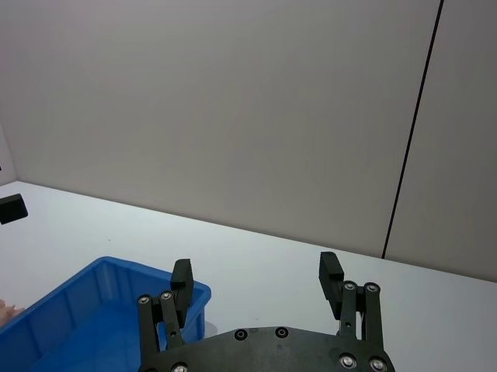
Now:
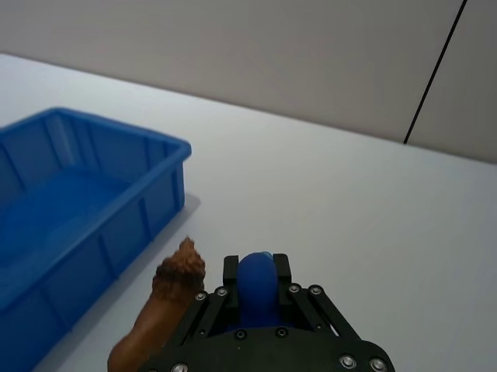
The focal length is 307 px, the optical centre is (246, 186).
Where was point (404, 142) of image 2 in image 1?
[383, 258]
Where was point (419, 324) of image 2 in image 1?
out of view
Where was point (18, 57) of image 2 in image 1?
[55, 189]
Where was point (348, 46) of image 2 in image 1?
[326, 187]
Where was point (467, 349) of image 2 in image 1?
out of view
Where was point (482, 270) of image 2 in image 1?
out of view
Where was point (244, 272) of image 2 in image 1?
out of view
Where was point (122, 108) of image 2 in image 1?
[145, 238]
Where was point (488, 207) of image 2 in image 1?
[455, 320]
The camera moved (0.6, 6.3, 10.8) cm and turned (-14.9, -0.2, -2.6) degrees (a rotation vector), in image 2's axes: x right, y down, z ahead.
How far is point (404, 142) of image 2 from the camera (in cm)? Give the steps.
Same point in image 1: (383, 258)
Lens distortion: small
Corrected for the turn = (383, 258) rotated by (14.9, 0.2, 2.6) degrees = (379, 183)
Shift in y = 183 - 142 = 41 px
Pixels from centre = 183 - 186 = -3 px
Depth = (focal length * move down - pixels from centre * move ahead) / shift = (307 * 6.3 - (-3) * 10.8) / 41 = (1934.1 - (-32.4)) / 41 = 1966.5 / 41 = 48.0 cm
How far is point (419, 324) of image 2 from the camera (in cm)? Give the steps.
Same point in image 1: out of view, so can't triangulate
Depth by eye ≈ 23.8 cm
